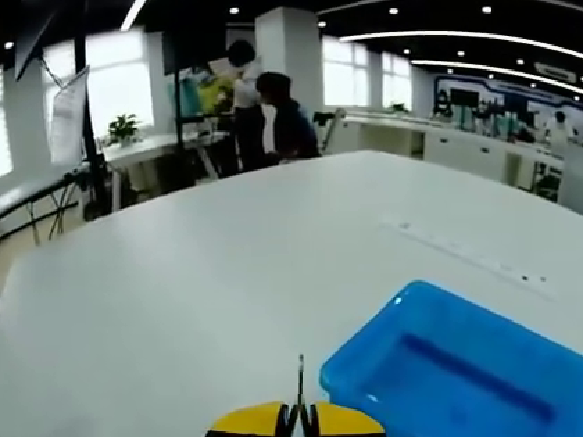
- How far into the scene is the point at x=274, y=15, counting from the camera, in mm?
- 3268 mm
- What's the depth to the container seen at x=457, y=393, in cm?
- 15.8 cm
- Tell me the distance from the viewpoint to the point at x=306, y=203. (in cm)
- 53.4 cm
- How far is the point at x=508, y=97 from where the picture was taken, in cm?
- 369.0 cm
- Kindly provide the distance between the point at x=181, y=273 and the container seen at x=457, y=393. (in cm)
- 31.1 cm
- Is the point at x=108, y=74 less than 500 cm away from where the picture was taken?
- yep
